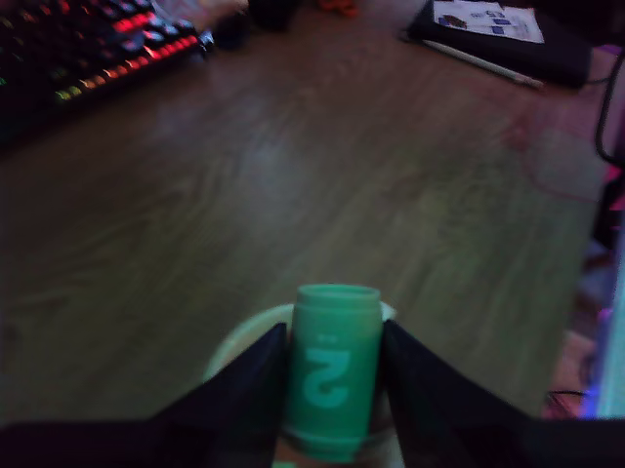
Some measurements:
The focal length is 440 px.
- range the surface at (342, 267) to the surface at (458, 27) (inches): 15
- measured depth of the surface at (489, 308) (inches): 12
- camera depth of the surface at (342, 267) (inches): 12
